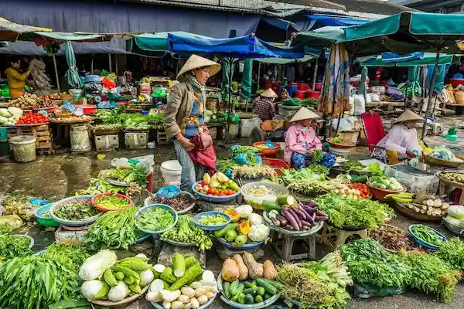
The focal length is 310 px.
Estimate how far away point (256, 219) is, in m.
3.676
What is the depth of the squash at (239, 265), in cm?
320.9
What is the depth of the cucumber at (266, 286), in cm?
304.7
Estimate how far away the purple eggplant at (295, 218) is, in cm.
348.0
